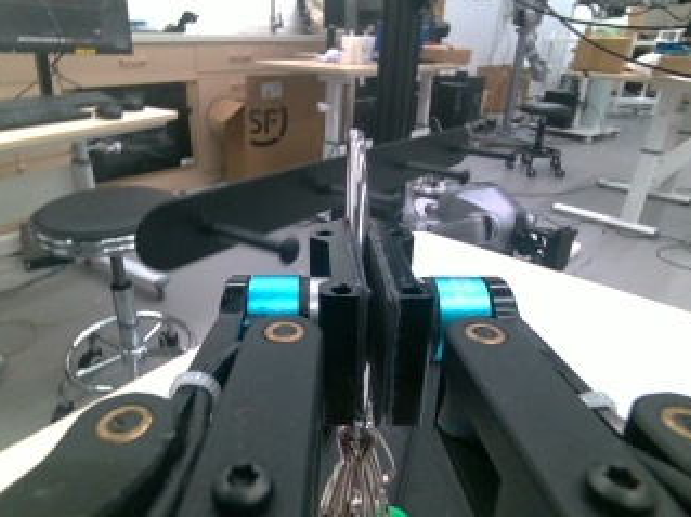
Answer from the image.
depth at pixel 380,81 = 4.1 ft.
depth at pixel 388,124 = 4.2 ft.
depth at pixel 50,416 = 3.7 ft.
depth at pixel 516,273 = 1.9 ft.
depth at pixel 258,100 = 7.6 ft.
